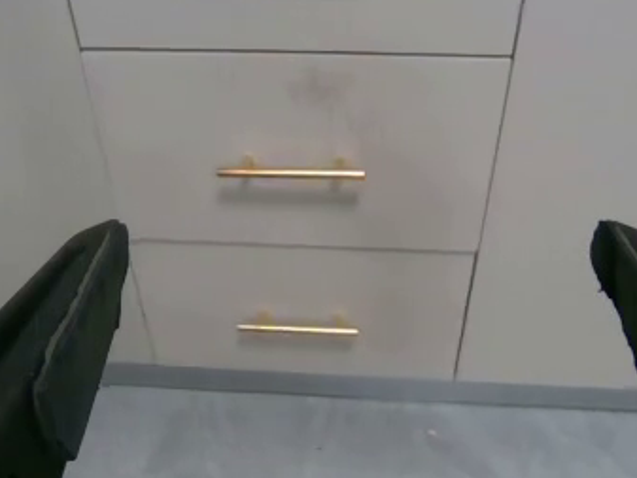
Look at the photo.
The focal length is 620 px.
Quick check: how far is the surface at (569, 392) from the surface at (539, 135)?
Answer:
43.6 cm or so.
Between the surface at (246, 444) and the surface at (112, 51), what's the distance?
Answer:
About 52.7 cm, straight-line.
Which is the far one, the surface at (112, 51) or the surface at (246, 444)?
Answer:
Looks like the surface at (246, 444).
